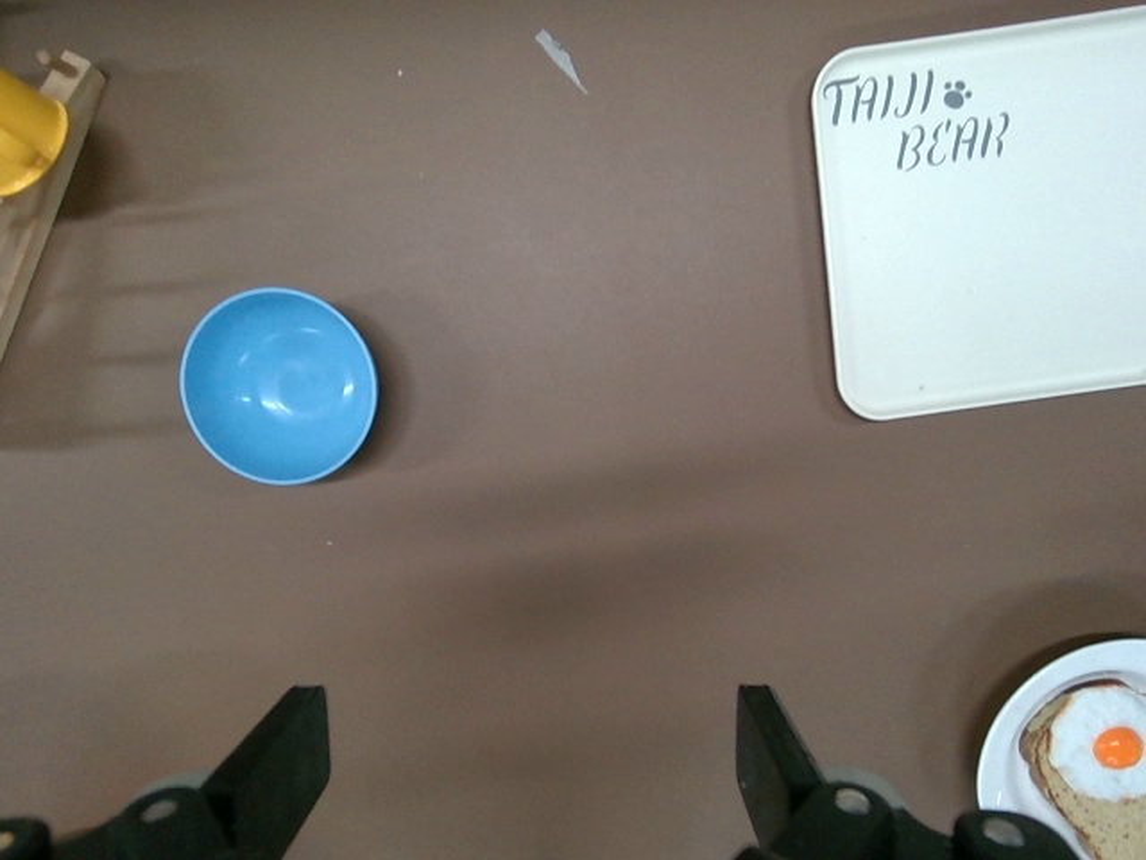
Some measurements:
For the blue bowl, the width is 0.136 m.
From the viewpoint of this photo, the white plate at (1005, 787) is 0.550 m away.
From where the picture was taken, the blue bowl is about 0.511 m away.
